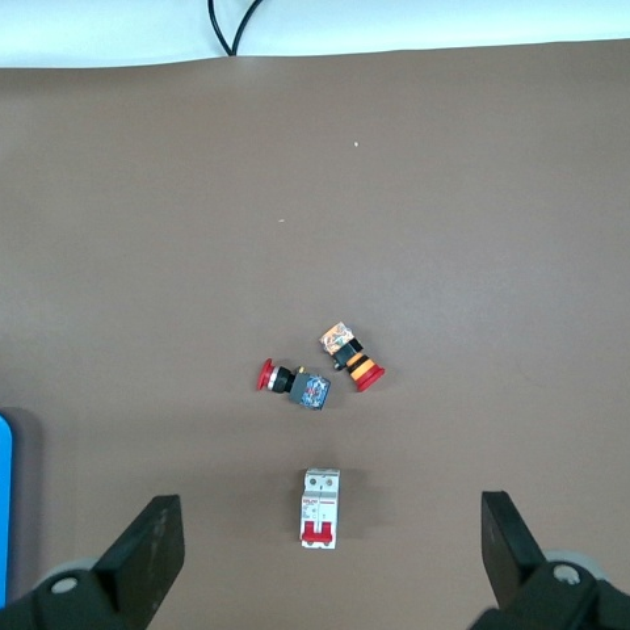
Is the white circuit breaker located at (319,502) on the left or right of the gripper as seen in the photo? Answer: Left
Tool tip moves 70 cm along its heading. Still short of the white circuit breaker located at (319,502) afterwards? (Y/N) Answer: N
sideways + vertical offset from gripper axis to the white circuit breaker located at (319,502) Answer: Left 3.3 cm, down 17.0 cm
